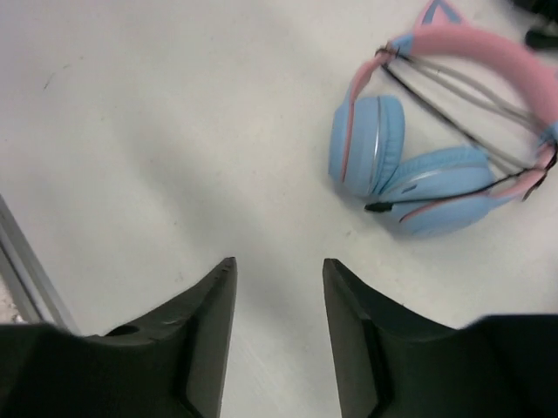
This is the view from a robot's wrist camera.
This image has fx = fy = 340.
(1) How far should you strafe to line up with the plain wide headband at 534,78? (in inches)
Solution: right 8.8 in
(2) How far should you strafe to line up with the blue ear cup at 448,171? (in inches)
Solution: right 4.6 in
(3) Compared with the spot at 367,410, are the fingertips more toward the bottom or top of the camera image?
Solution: top
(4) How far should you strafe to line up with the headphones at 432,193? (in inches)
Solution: right 4.2 in
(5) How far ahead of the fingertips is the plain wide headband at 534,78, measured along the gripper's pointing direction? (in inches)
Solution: roughly 8.0 in
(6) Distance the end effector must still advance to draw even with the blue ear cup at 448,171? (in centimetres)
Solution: roughly 9.6 cm
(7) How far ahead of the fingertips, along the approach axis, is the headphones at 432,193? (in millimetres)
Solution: roughly 85 mm
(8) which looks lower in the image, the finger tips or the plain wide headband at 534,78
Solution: the finger tips
